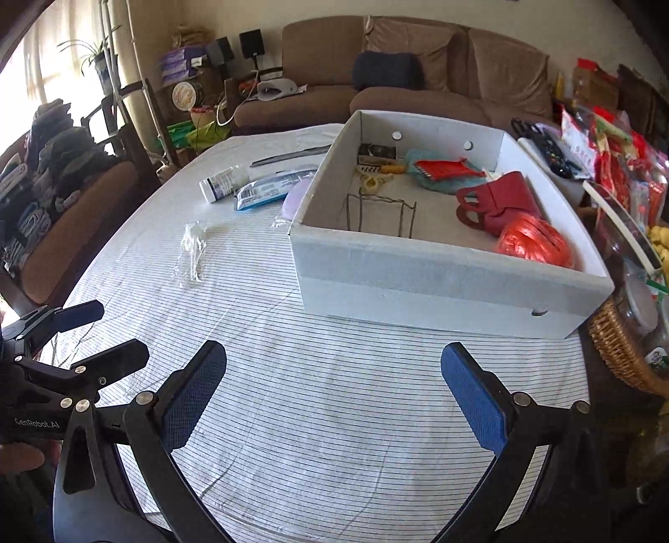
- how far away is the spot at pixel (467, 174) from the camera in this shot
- 41.6 cm
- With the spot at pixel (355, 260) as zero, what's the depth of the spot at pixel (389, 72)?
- 86.9 cm
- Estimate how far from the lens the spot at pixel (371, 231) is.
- 34.9 cm
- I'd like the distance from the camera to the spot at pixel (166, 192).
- 53.0 cm
